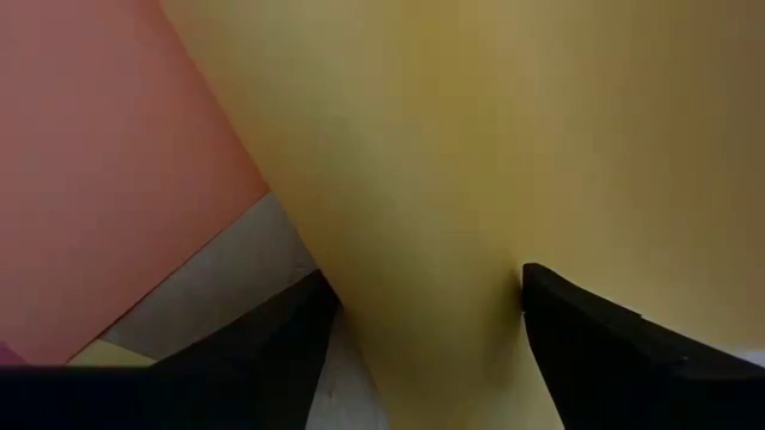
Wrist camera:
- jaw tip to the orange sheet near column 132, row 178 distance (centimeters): 7.8
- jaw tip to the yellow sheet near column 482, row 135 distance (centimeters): 4.4
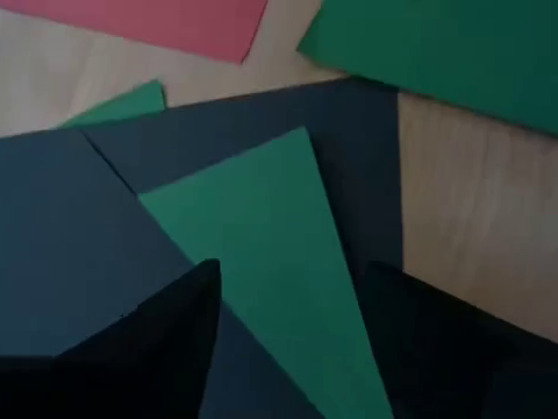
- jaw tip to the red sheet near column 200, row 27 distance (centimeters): 13.1
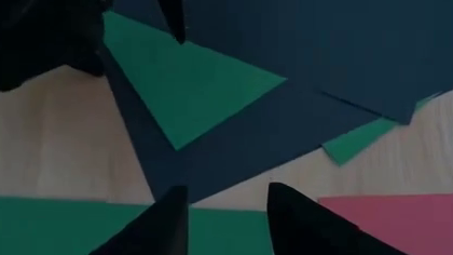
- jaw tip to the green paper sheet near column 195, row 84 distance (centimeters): 12.3
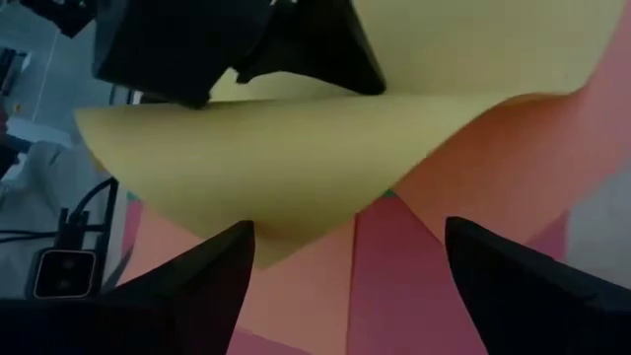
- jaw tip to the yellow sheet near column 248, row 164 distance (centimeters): 4.2
